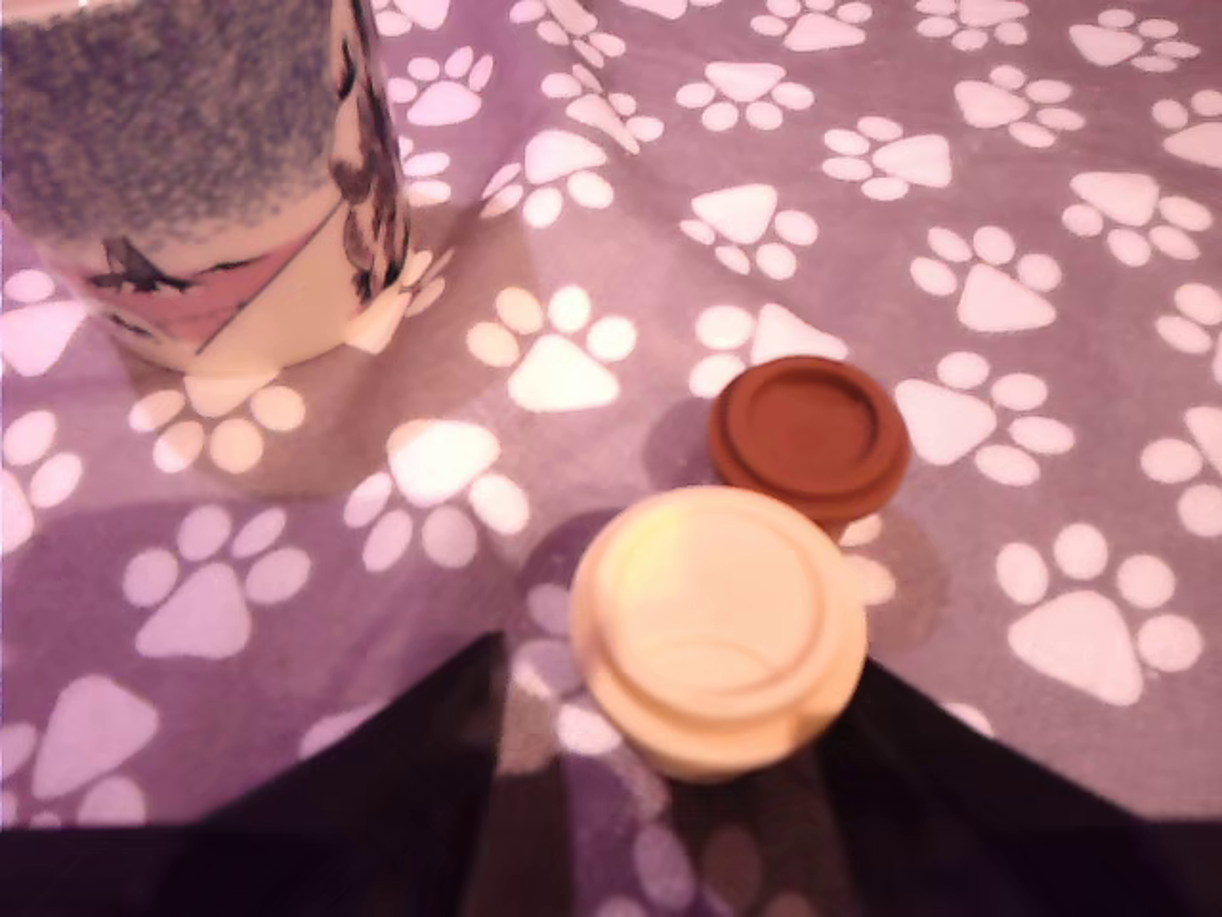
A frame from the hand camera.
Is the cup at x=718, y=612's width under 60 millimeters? yes
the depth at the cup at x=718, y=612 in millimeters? 104 millimeters
